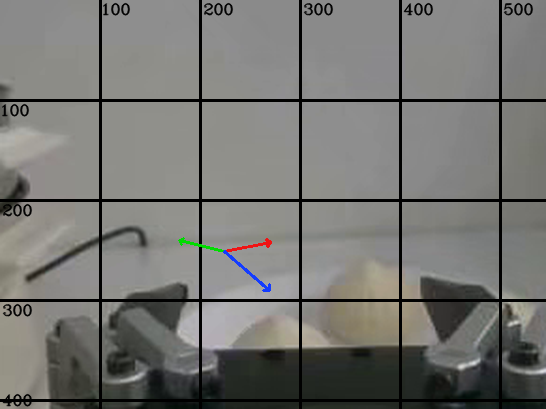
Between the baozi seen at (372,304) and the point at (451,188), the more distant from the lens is the point at (451,188).
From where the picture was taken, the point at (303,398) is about 15 centimeters away.
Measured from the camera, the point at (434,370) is 15 centimeters away.
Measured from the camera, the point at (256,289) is 56 centimeters away.
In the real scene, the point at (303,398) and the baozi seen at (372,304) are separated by 39 centimeters, point to point.
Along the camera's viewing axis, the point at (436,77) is 72 centimeters out.
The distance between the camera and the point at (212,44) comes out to 69 centimeters.
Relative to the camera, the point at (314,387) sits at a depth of 15 centimeters.
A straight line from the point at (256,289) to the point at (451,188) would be 31 centimeters long.
